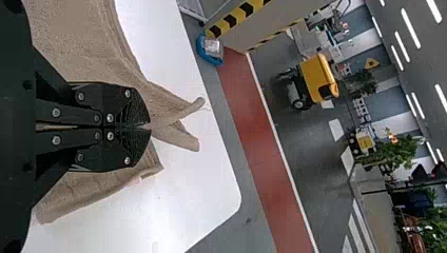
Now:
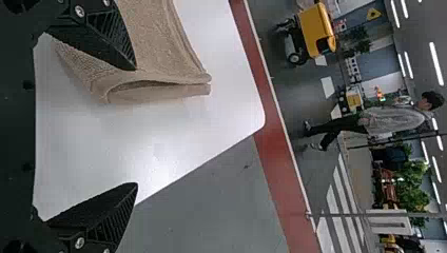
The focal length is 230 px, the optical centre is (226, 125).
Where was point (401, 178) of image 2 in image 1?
[428, 226]
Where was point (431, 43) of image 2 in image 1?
[437, 85]
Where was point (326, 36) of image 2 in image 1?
[328, 83]
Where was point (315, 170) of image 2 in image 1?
[327, 219]
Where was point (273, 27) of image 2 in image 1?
[275, 76]
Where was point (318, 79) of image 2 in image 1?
[326, 122]
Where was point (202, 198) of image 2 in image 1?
out of view
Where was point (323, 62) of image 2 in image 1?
[329, 105]
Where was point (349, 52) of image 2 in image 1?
[356, 93]
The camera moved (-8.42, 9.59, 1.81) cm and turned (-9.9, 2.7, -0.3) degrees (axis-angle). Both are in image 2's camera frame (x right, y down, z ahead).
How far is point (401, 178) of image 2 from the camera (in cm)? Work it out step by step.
Same point in image 1: (428, 226)
Lens distortion: small
With the camera's turn undone = (428, 226) rotated by (9.9, -2.7, 0.3) degrees = (399, 180)
Shift in x = 399 − 401 = -2 px, too small to triangulate
Depth by eye ≈ 950.8 cm
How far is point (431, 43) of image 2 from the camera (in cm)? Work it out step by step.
Same point in image 1: (437, 85)
Lens distortion: small
With the camera's turn undone = (437, 85) rotated by (9.9, -2.7, 0.3) degrees = (427, 46)
Shift in x = 427 − 431 = -4 px, too small to triangulate
Depth by eye ≈ 635.9 cm
